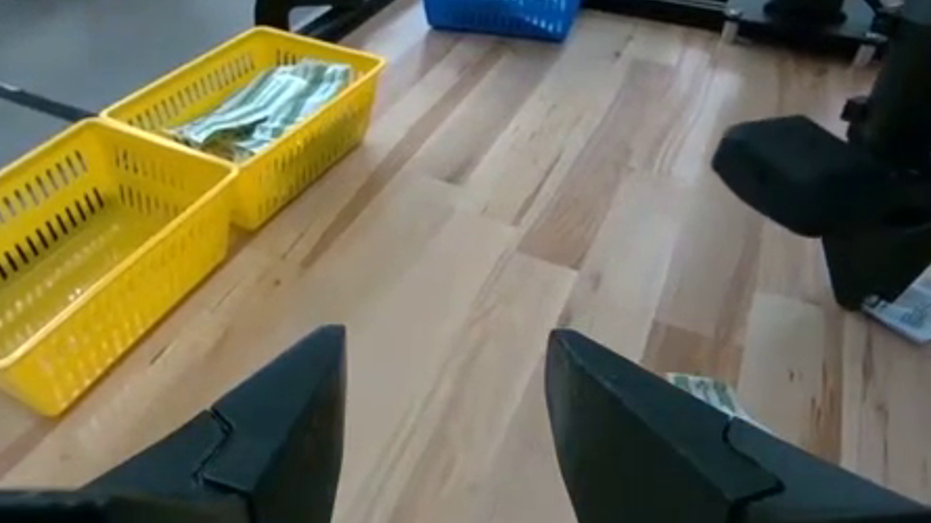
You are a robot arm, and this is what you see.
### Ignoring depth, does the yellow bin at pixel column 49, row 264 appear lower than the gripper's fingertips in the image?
no

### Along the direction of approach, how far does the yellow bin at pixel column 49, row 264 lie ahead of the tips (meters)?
0.258 m

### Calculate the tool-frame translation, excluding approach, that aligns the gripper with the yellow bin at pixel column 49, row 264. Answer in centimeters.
left 20.3 cm, down 8.0 cm

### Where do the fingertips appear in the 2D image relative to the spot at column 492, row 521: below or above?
above

